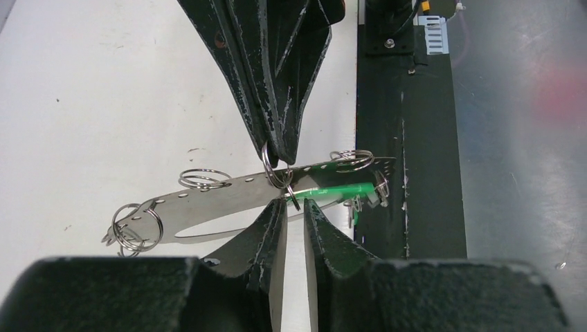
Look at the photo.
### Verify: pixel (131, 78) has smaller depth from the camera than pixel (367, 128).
No.

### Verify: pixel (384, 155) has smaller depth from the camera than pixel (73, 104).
Yes.

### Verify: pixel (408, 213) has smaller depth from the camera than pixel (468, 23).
Yes.

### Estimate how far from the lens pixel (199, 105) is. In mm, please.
About 458 mm.

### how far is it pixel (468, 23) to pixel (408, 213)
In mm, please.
About 299 mm.

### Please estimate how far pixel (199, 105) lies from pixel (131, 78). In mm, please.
About 143 mm.

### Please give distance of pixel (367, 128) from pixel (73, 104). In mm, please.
About 483 mm.

